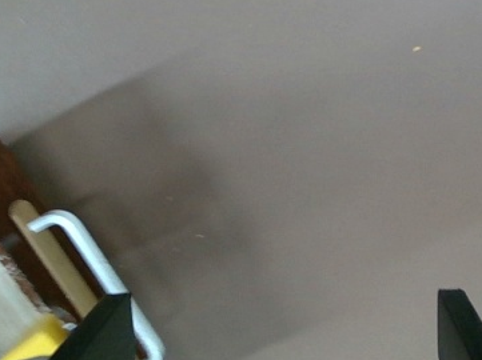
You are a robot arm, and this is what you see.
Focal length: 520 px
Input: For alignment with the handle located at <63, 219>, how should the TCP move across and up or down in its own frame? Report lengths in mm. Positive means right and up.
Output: (-195, -57)
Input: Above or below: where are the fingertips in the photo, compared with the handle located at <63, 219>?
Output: below
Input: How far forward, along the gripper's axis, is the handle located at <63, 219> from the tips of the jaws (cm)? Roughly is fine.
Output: 25
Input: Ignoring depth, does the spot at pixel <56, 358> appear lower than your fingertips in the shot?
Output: yes
